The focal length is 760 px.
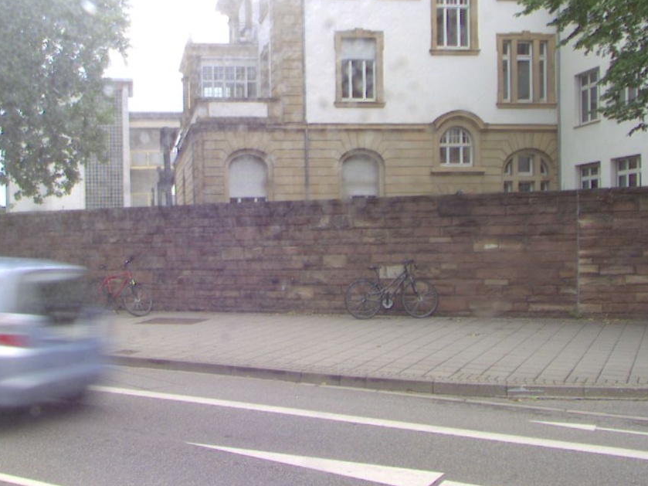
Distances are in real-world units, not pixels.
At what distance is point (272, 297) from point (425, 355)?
5.72m

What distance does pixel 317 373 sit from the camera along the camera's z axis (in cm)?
936

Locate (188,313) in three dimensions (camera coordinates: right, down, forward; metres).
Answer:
(-2.89, 1.45, 15.96)

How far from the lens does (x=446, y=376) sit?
9.24m

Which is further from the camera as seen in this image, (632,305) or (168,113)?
(168,113)

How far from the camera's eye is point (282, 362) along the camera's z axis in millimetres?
10067

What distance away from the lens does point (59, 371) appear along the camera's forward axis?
5.92 meters

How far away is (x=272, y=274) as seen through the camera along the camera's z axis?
15805 mm

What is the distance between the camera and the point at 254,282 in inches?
626

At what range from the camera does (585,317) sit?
14393mm

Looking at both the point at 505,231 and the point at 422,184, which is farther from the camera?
the point at 422,184

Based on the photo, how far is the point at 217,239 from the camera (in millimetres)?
16089

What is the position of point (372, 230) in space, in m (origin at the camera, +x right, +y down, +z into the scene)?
(0.91, -0.24, 15.26)

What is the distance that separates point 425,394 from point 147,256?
9.34 meters

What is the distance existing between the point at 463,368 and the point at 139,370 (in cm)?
444

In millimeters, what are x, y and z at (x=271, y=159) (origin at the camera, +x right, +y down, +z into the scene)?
(-2163, -3224, 30674)

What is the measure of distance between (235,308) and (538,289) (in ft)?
19.4

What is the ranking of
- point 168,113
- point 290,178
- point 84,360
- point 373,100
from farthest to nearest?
point 168,113 > point 373,100 > point 290,178 > point 84,360

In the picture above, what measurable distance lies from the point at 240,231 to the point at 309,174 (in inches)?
602

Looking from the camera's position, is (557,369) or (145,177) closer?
(557,369)

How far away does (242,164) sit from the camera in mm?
30792

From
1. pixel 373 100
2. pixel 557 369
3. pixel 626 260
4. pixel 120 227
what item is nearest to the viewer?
pixel 557 369

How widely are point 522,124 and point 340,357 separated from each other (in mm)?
24952
